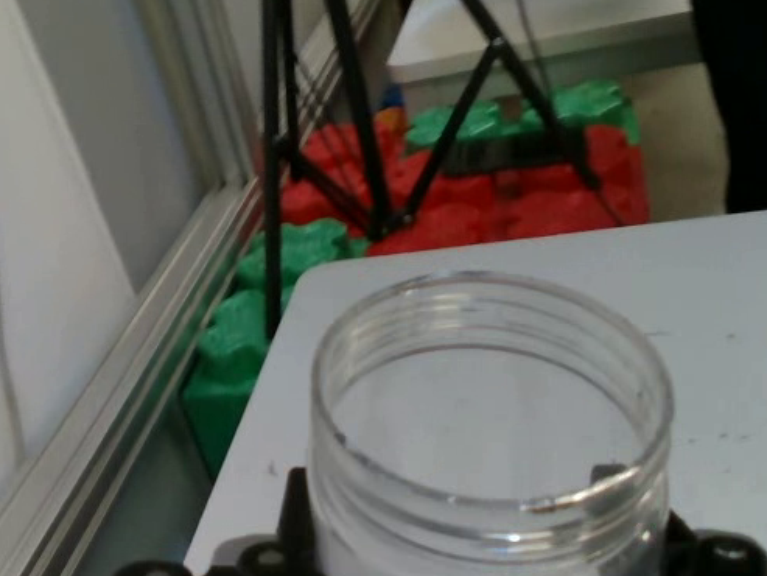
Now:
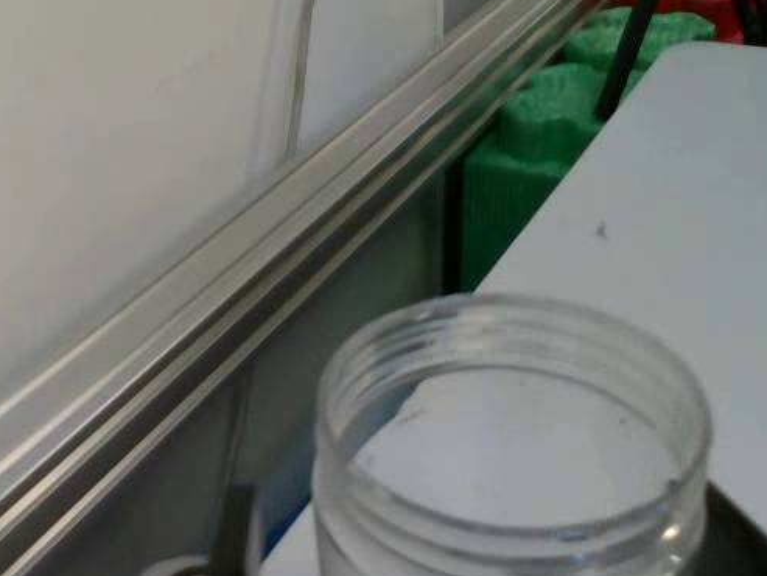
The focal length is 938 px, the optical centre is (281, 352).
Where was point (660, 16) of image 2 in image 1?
[303, 227]
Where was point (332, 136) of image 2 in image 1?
[55, 428]
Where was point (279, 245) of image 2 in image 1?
[27, 552]
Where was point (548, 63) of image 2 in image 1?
[226, 294]
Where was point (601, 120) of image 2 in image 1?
[269, 341]
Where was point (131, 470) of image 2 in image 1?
out of view
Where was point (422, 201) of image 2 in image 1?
[166, 425]
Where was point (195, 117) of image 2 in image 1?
out of view
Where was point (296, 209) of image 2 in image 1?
[36, 511]
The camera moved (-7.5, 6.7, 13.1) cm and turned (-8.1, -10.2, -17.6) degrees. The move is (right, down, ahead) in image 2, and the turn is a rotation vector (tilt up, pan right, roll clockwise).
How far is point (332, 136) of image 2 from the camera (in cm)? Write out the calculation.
Same point in image 1: (55, 428)
Lens distortion: small
With the camera's turn undone = (55, 428) rotated by (8.1, 10.2, 17.6) degrees = (232, 252)
Parallax in y = 252 - 136 = 116 px
Pixels from centre = 252 - 352 = -100 px
Depth = (focal length * move down - pixels from centre * move ahead) / parallax = (938 * 6.7 - (-100) * 13.1) / 116 = (6284.6 - (-1310)) / 116 = 7594.6 / 116 = 65.5 cm
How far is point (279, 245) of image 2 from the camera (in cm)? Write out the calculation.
Same point in image 1: (27, 552)
Lens distortion: small
With the camera's turn undone = (27, 552) rotated by (8.1, 10.2, 17.6) degrees = (174, 357)
Parallax in y = 357 - 245 = 112 px
Pixels from centre = 357 - 352 = 5 px
Depth = (focal length * move down - pixels from centre * move ahead) / parallax = (938 * 6.7 - 5 * 13.1) / 112 = (6284.6 - 65.5) / 112 = 6219.1 / 112 = 55.5 cm
